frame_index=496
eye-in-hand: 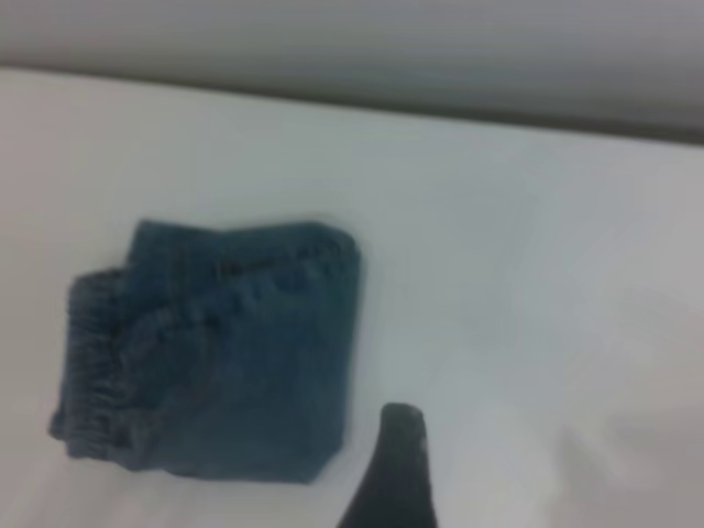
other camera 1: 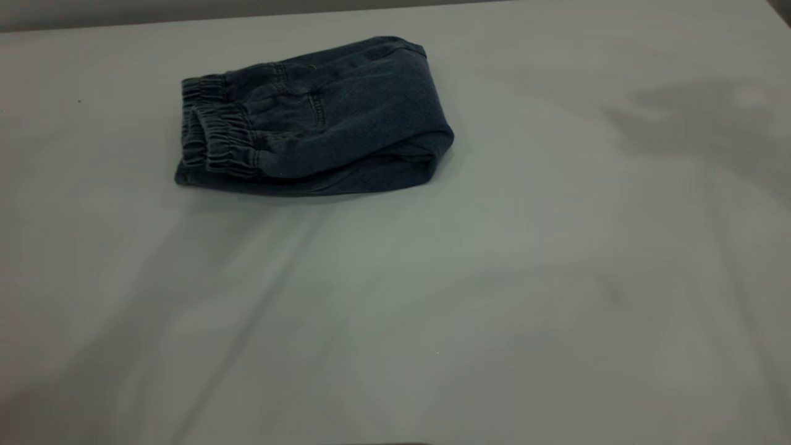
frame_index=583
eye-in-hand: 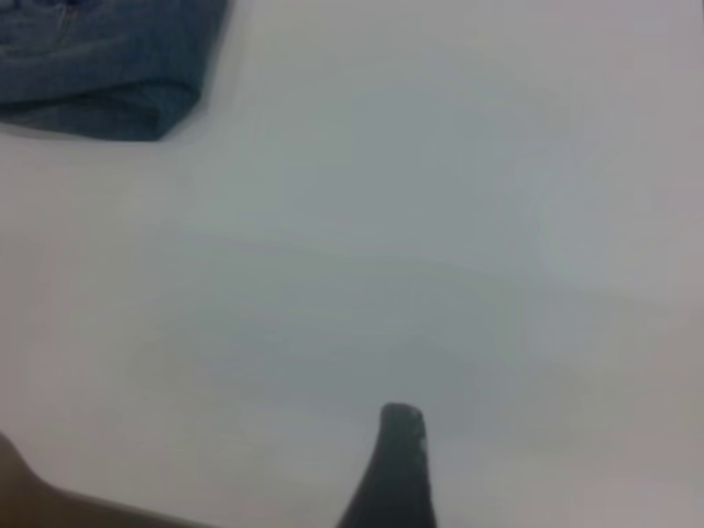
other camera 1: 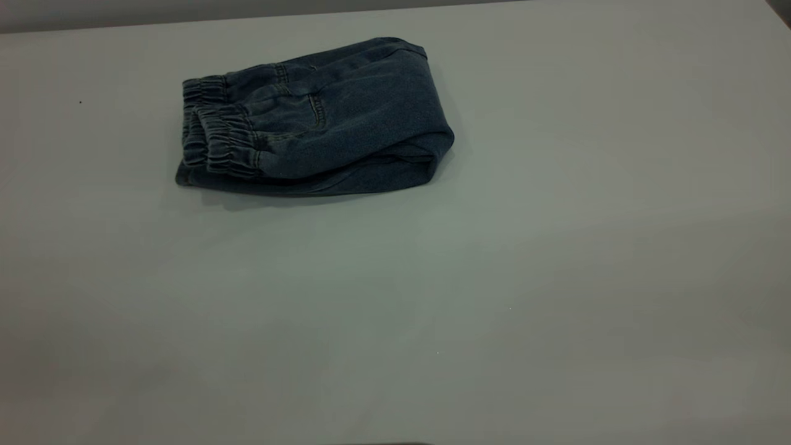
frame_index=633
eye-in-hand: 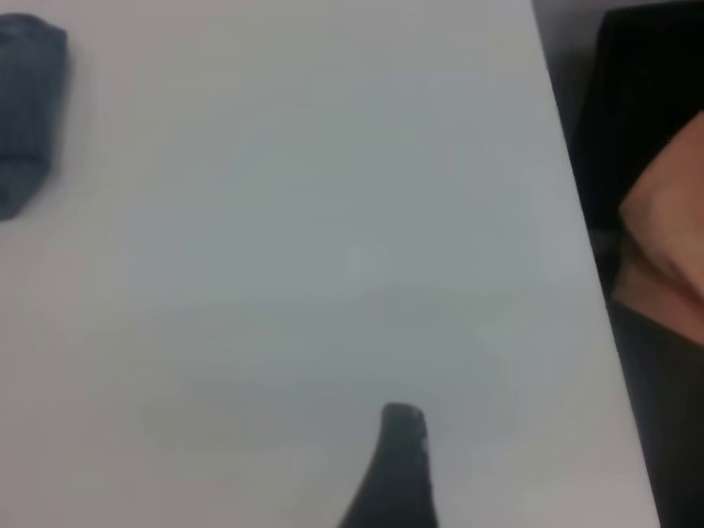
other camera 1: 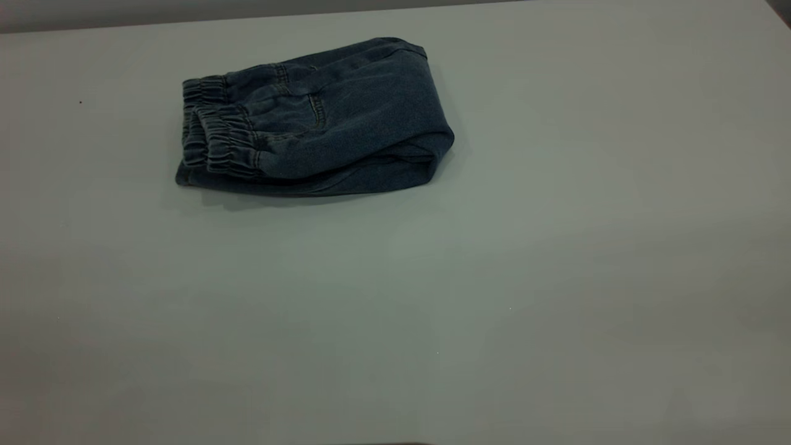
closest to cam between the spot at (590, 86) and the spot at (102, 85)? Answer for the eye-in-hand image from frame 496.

The spot at (590, 86).

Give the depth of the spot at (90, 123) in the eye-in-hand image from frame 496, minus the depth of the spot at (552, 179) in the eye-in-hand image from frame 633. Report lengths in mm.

194mm.

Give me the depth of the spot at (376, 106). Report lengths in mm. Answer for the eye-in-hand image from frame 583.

538mm.

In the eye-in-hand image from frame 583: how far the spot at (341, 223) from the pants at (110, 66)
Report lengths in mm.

232mm.

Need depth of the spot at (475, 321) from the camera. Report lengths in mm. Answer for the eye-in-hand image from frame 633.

449mm.

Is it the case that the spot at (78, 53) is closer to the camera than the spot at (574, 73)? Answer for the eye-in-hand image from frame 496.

Nope.

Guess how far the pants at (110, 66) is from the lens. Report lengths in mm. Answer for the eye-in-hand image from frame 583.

537mm.

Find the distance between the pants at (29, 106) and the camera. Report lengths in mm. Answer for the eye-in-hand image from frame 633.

538mm.

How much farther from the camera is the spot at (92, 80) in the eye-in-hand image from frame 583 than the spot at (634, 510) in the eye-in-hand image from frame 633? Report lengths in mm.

149mm.

